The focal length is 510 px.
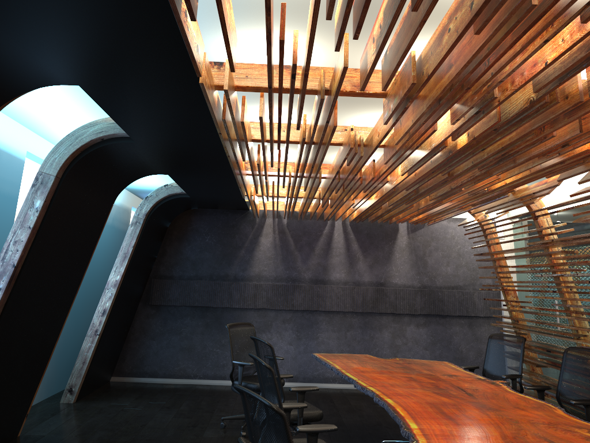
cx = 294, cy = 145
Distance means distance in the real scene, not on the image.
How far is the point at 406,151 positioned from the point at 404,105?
116 centimetres

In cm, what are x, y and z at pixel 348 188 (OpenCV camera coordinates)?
(68, 54, 636)

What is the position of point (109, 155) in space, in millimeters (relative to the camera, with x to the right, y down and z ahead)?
(-1917, 101, 5213)

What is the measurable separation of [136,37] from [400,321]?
7.99 m

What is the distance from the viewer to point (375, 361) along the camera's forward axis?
654 cm

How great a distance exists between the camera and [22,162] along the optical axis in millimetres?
6411

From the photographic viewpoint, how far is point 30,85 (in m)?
3.42

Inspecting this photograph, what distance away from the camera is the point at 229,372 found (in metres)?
8.89

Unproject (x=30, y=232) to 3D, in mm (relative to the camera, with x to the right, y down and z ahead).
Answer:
(-2395, 782, 4571)

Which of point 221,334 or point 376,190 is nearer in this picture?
point 376,190

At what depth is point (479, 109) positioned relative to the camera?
333cm

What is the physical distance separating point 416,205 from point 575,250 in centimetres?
245

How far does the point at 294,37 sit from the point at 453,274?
26.0ft

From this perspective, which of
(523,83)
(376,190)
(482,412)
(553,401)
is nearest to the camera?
(523,83)

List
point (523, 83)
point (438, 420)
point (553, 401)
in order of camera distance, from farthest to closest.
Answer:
point (553, 401) → point (438, 420) → point (523, 83)

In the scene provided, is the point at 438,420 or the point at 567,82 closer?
the point at 567,82

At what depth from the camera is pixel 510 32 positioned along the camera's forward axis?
232 cm

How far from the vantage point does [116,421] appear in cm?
636

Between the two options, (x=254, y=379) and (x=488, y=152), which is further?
(x=254, y=379)

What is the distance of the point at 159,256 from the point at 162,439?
3.97 m

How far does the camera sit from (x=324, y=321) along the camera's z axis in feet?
30.1

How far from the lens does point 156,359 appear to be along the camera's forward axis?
8.90m

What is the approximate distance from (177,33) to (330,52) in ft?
5.34
